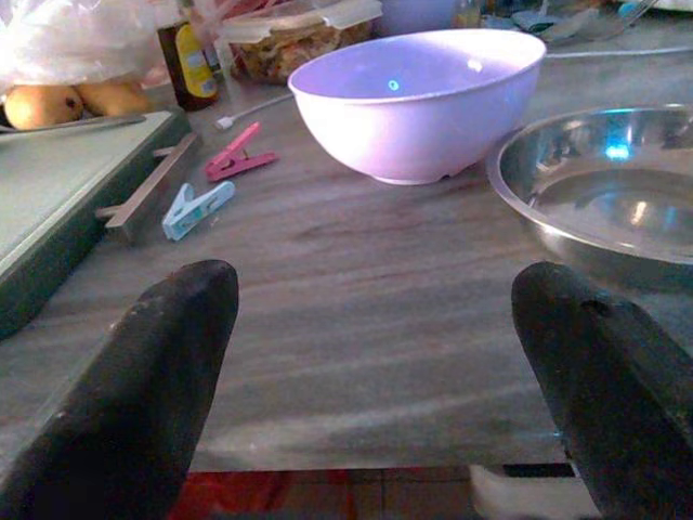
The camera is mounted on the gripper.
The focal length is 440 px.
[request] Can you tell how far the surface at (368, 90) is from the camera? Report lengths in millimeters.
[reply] 285 mm
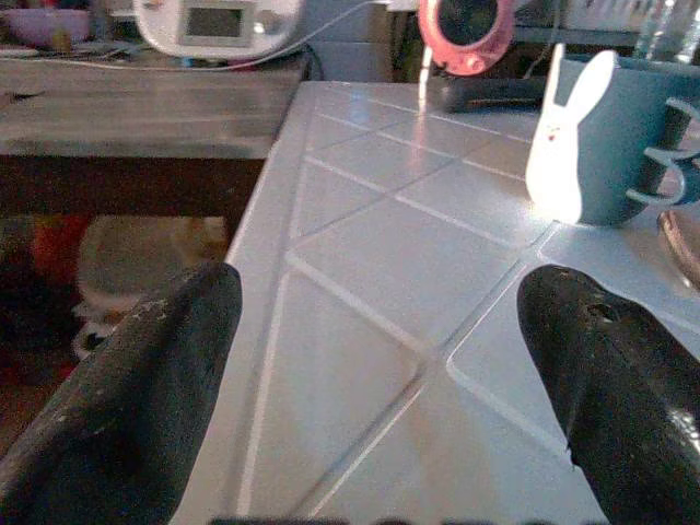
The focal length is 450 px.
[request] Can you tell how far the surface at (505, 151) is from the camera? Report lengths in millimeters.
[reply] 386 mm
